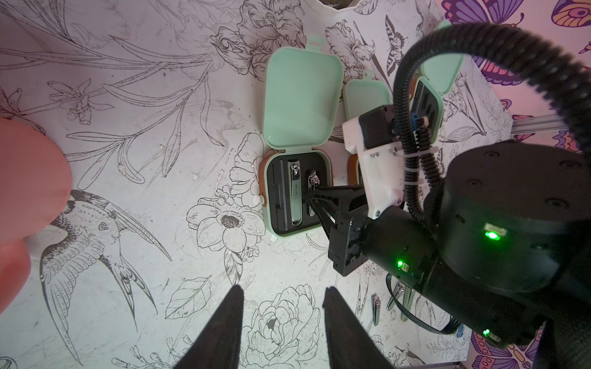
Operator: which of the surface at (478,144) and the small clipper at pixel (313,182) does the camera see from farther away
Reply in plain English.
Robot: Between the small clipper at pixel (313,182) and the surface at (478,144), the one that lies farther from the camera is the surface at (478,144).
Operator: Camera distance of the large clipper at pixel (295,194)? Round it. Reply in plain English.
Robot: The estimated depth of the large clipper at pixel (295,194) from the camera is 29 centimeters.
Operator: From the camera's point of view, is the surface at (392,352) or the surface at (229,195) farther away? Reply in plain English.
Robot: In this photo, of the surface at (229,195) and the surface at (392,352), the more distant one is the surface at (392,352).
Operator: What distance separates the surface at (51,106) from the camera? Round it. Reply in plain English.
Robot: The z-distance from the camera to the surface at (51,106) is 18 centimeters.
Operator: The surface at (126,118) closer than 10 centimeters to the lens? Write 1 for yes and 0 for no.
Robot: 0
Operator: How far is the surface at (509,83) from me, looking through this camera? Round it. Reply in plain English.
Robot: In camera coordinates, the surface at (509,83) has a depth of 55 centimeters.
